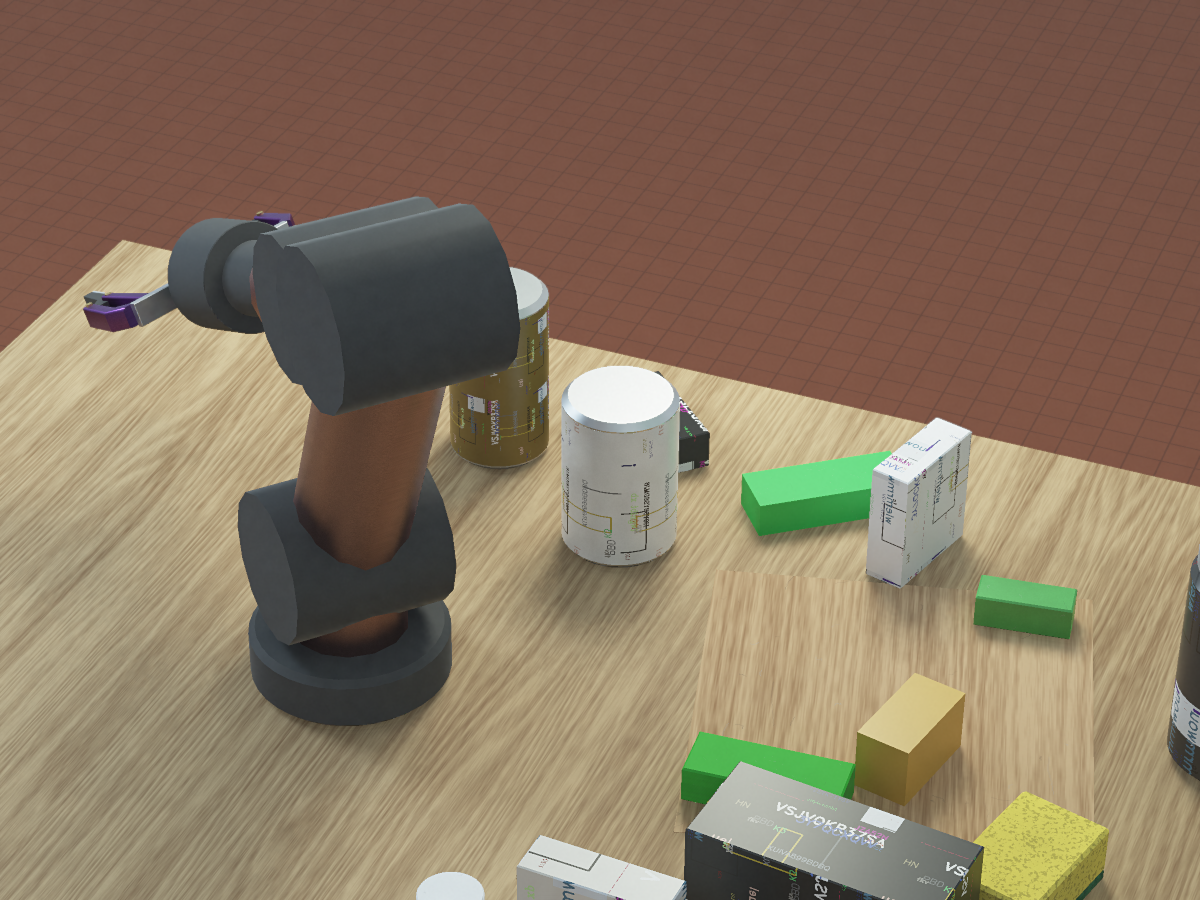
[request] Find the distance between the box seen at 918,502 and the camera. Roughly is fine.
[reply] 1.9 m
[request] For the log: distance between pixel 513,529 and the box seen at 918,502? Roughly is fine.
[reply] 0.3 m
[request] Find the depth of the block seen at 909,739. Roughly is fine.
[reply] 1.8 m
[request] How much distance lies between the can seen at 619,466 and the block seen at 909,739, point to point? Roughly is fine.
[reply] 0.3 m
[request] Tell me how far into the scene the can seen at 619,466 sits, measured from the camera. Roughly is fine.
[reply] 1.9 m
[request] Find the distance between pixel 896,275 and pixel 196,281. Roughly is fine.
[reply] 1.7 m
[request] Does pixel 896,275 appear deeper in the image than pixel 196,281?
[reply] yes
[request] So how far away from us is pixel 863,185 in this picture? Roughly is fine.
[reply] 3.7 m
